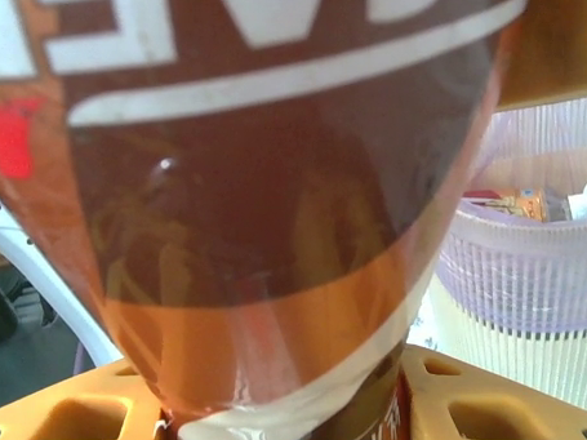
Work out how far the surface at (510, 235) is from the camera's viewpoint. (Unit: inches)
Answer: approx. 11.3 in
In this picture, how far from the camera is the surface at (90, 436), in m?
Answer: approx. 0.075 m
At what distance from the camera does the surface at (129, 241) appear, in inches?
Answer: approx. 2.0 in
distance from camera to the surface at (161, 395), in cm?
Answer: approx. 6.8 cm
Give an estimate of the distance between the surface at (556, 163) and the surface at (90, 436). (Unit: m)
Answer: approx. 0.529 m
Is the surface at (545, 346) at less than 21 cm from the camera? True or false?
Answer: false
